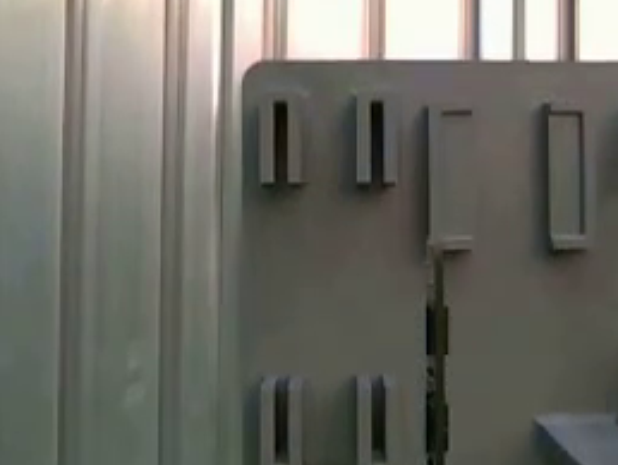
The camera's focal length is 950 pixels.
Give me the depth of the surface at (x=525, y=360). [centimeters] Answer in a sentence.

The surface at (x=525, y=360) sits about 37.4 cm away.

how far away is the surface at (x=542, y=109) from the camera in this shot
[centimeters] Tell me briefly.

36.9 cm or so.

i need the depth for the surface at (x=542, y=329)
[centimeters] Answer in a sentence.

The camera is 37.3 cm from the surface at (x=542, y=329).

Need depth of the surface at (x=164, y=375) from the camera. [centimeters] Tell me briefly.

Looks like 38.2 cm.

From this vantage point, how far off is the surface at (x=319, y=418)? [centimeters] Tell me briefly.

Close to 37.6 cm.

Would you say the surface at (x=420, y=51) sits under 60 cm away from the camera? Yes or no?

Yes.

